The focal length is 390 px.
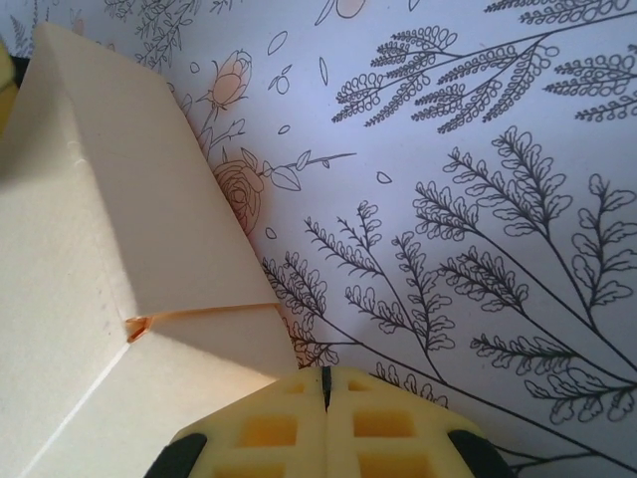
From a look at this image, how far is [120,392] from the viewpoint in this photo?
3.15 inches

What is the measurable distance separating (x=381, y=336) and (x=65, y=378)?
0.071 metres

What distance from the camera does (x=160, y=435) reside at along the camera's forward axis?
0.091m

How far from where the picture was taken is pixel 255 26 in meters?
0.121

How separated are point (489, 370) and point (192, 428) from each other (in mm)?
56

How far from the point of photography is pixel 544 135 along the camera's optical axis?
0.239 ft

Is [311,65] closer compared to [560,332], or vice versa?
[560,332]

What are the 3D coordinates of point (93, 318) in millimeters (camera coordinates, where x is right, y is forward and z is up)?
(-47, 79, -16)

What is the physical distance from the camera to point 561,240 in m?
0.070

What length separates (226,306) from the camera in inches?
3.54

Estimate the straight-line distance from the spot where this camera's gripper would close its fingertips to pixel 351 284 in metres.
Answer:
0.025

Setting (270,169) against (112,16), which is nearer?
(270,169)

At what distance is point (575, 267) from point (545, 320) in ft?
0.036

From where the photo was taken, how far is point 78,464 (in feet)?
0.307

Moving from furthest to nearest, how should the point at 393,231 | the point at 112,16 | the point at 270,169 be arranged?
the point at 112,16 > the point at 270,169 > the point at 393,231

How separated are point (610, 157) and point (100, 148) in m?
0.107

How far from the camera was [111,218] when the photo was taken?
0.271 ft

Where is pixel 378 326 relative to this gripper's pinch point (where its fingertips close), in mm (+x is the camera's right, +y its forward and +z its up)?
(12, -2, 15)

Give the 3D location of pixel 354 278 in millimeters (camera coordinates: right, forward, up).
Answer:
(8, 95, -10)

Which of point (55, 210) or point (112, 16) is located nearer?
point (55, 210)

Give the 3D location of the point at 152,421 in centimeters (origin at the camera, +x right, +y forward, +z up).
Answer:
(-3.8, 8.8, -4.2)

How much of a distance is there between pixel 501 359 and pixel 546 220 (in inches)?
1.11

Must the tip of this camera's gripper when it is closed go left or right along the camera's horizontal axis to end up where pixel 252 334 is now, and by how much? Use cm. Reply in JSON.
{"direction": "left", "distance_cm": 1.8}

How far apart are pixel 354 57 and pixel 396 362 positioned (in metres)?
0.076

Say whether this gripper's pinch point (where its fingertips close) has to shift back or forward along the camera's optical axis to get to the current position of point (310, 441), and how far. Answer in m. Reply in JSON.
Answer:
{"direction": "back", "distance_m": 0.033}

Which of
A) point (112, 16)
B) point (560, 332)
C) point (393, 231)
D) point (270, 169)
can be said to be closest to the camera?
point (560, 332)

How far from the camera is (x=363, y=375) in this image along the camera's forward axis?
0.275ft
